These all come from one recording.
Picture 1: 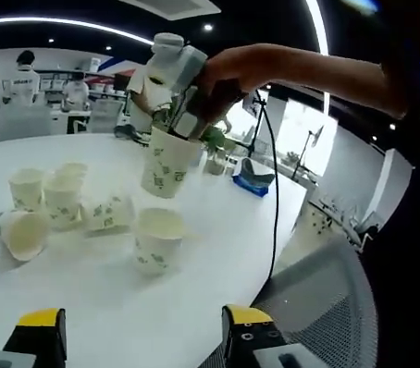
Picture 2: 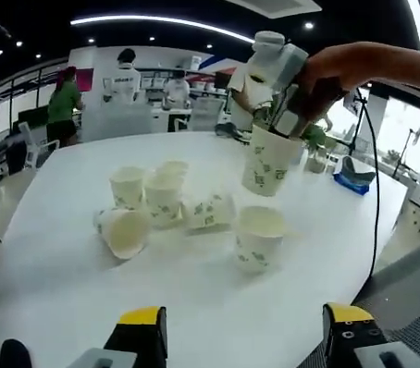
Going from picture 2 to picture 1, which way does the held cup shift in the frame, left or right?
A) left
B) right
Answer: A
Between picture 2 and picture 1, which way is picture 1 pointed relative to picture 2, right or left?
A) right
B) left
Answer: A
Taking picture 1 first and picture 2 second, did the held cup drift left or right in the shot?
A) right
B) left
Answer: A
